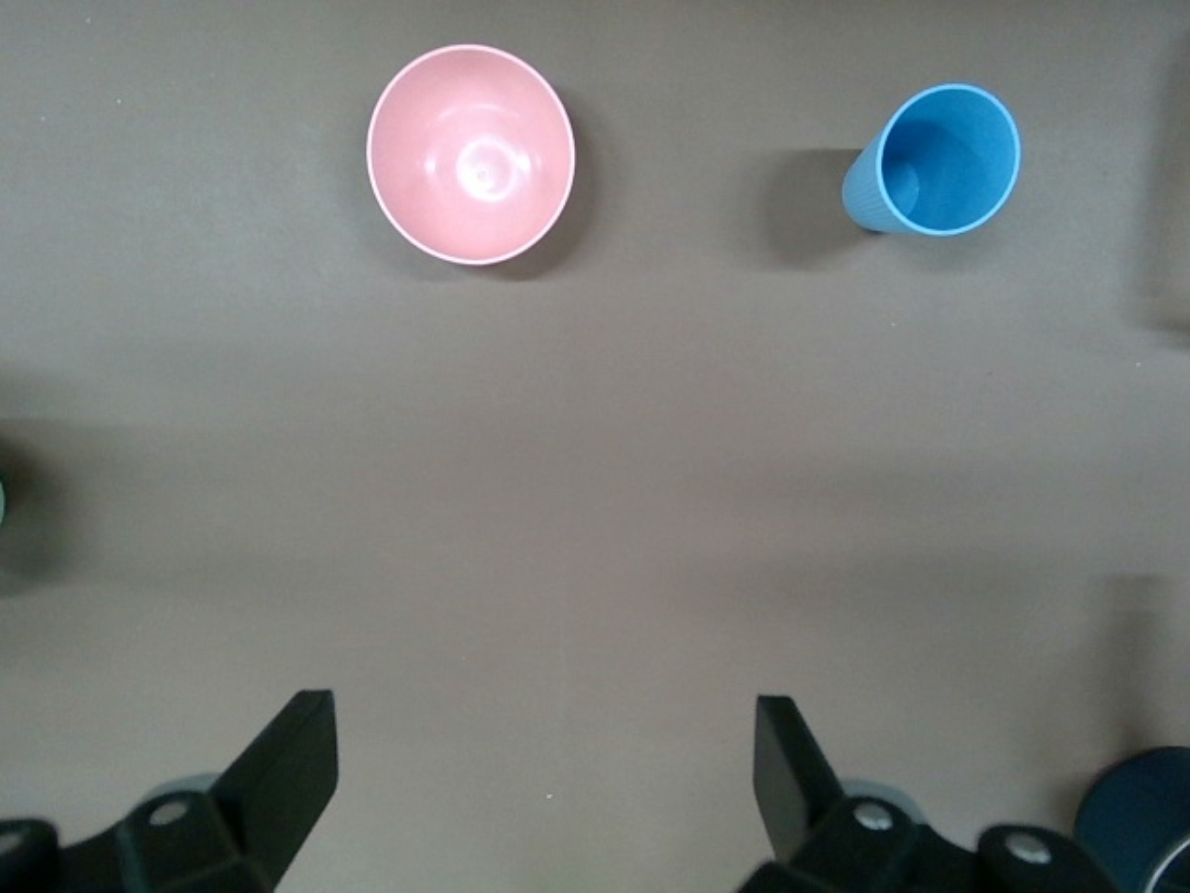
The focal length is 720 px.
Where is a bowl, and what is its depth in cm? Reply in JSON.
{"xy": [469, 131], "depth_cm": 49.8}
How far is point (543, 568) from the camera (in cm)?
57.3
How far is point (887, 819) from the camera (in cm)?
10.2
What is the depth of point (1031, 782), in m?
0.600
